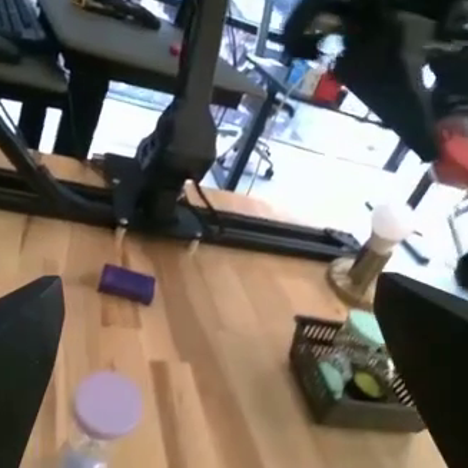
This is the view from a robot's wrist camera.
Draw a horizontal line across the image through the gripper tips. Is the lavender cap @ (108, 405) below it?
Yes

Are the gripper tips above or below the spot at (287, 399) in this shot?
Above

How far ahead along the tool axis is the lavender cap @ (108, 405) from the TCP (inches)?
Approx. 4.9 in

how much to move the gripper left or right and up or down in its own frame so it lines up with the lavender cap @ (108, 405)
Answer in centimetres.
Left: 5.9 cm / down: 15.5 cm

